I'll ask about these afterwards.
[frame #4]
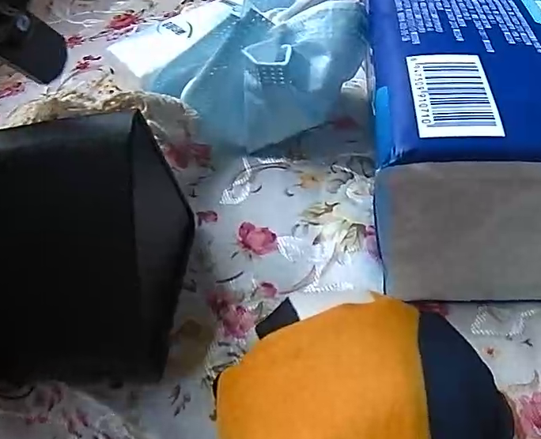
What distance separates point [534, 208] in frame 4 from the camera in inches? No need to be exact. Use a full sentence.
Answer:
The distance from the camera to point [534, 208] in frame 4 is 6 inches.
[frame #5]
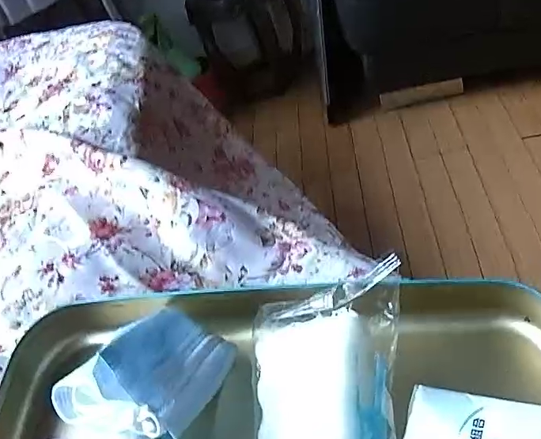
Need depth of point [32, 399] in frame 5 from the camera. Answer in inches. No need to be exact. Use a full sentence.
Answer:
In camera coordinates, point [32, 399] in frame 5 has a depth of 12 inches.
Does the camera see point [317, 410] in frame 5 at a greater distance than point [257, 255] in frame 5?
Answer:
No.
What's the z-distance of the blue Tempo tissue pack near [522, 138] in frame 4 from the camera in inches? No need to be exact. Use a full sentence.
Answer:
The distance between the lens and the blue Tempo tissue pack near [522, 138] in frame 4 is 5 inches.
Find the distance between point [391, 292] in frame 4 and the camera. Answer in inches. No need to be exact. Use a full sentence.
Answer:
In camera coordinates, point [391, 292] in frame 4 has a depth of 7 inches.
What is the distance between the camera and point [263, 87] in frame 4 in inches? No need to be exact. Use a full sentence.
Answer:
The distance from the camera to point [263, 87] in frame 4 is 8 inches.
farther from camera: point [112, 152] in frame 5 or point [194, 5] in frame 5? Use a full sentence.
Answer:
When point [112, 152] in frame 5 and point [194, 5] in frame 5 are compared by camera distance, the farther is point [194, 5] in frame 5.
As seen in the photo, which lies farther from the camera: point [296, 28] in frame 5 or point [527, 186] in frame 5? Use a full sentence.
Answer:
Depth comparison of point [296, 28] in frame 5 and point [527, 186] in frame 5: the farther is point [296, 28] in frame 5.
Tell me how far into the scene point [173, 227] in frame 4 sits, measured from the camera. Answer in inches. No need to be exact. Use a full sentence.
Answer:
Point [173, 227] in frame 4 lies at roughly 7 inches from the camera.
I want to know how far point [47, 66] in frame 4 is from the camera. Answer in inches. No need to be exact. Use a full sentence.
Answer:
Point [47, 66] in frame 4 has a depth from the camera of 7 inches.
